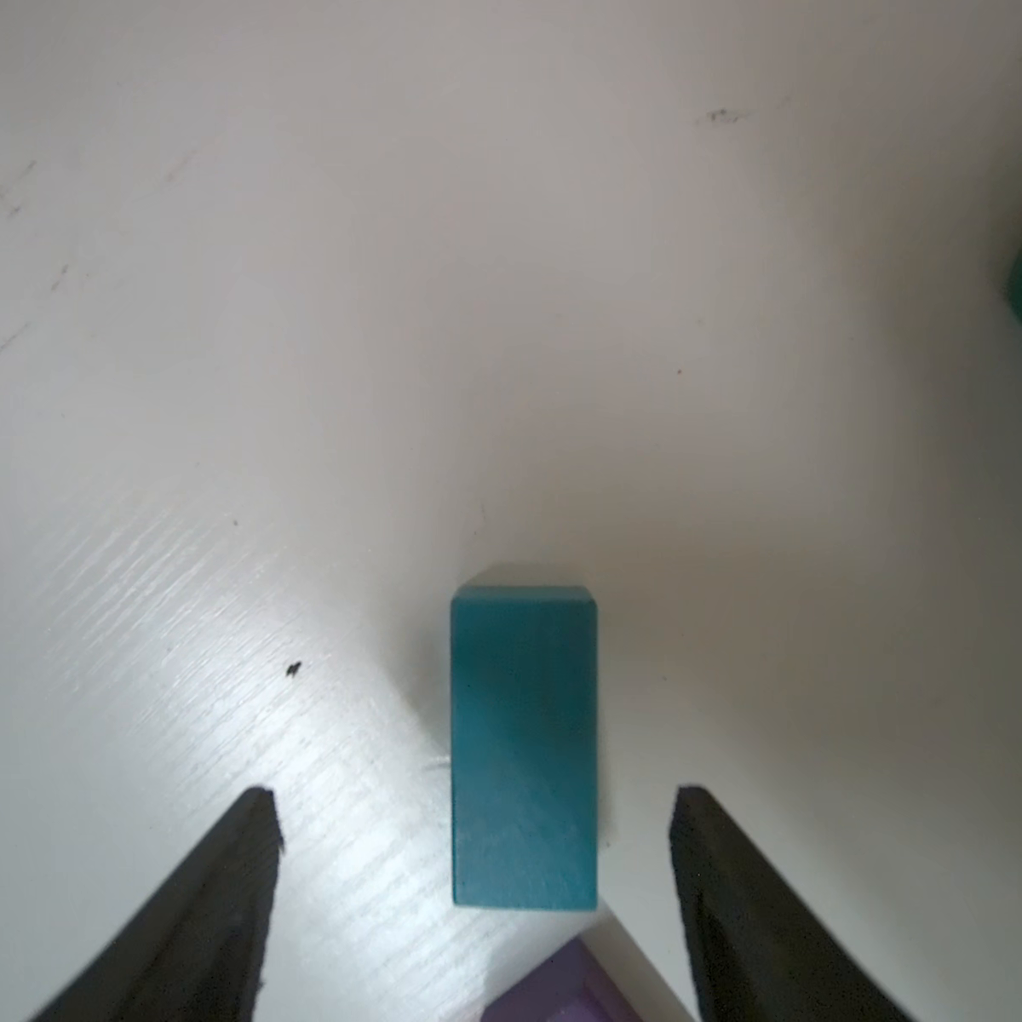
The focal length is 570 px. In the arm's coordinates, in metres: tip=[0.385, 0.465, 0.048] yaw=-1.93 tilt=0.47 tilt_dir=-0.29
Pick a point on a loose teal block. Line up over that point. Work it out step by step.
Loose teal block: at (524, 751)
Where the gripper would land: (466, 791)
Error right in the picture ≈ 0.011 m
Error up in the picture ≈ 0.007 m
Picture right, in the arm's axes = (cos(yaw), sin(yaw)) = (cos(-1.93), sin(-1.93)) = (-0.352, -0.936)
Picture up, in the arm's axes = (-sin(yaw), cos(yaw)) = (0.936, -0.352)
Move = error right × picture right + error up × picture up = 0.011 × (-0.352, -0.936) + 0.007 × (0.936, -0.352) = (0.003, -0.013) m
New position = tip + move = (0.385, 0.465) + (0.003, -0.013) = (0.388, 0.452) m
Distance to move = √(0.003² + (-0.013)²) = 0.013 m
Lined up before the move (within 0.02 m)? 0.013 < 0.02, so yes
